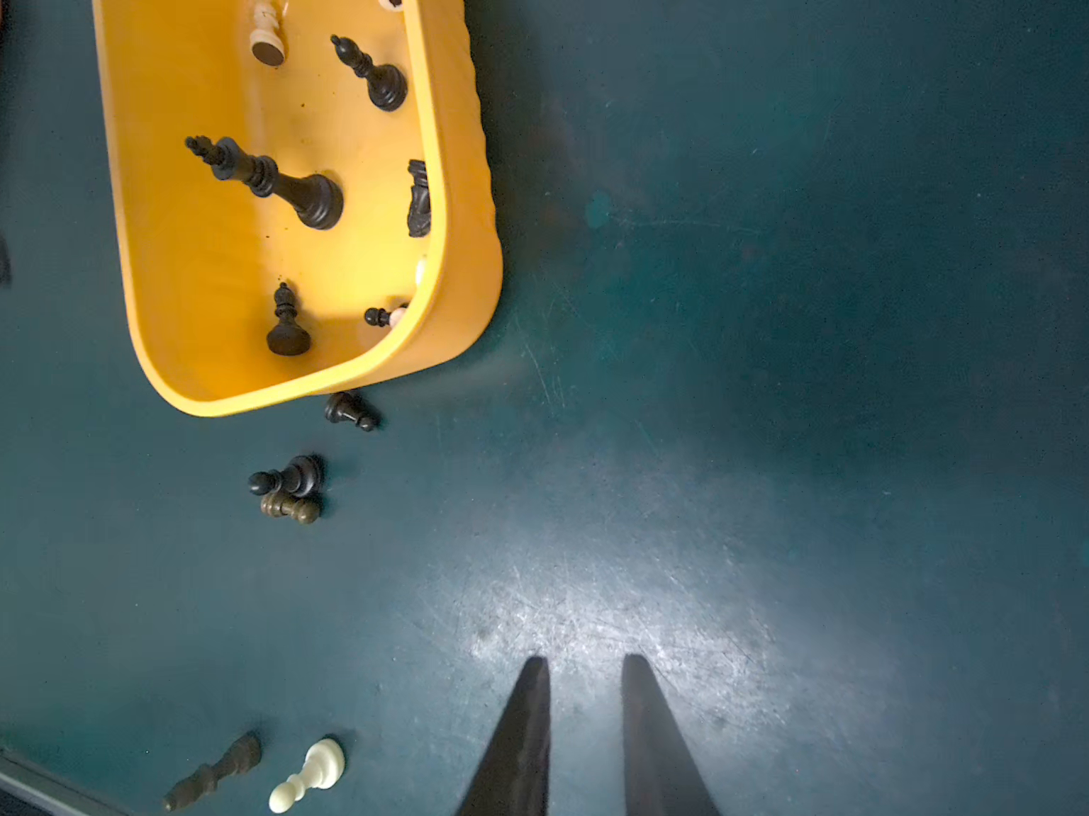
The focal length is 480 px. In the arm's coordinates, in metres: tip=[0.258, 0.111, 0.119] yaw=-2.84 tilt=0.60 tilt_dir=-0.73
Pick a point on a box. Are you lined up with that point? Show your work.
Box: at (174, 220)
Spot straight below the gripper: (659, 559)
Gap right in the image ≈ -0.223 m
Gap up in the image ≈ 0.143 m
Image right, in the arm's axes = (cos(yaw), sin(yaw)) = (cos(-2.84), sin(-2.84)) = (-0.955, -0.297)
Image up, in the arm's axes = (-sin(yaw), cos(yaw)) = (0.297, -0.955)
Move = gap right · image right + gap up · image up = -0.223 · (-0.955, -0.297) + 0.143 · (0.297, -0.955) = (0.255, -0.070) m
Target = tip + move = (0.258, 0.111) + (0.255, -0.070) = (0.513, 0.041) m
Distance to move = √(0.255² + (-0.070)²) = 0.264 m
Lined up (within 0.02 m)? 0.264 ≥ 0.02, so no
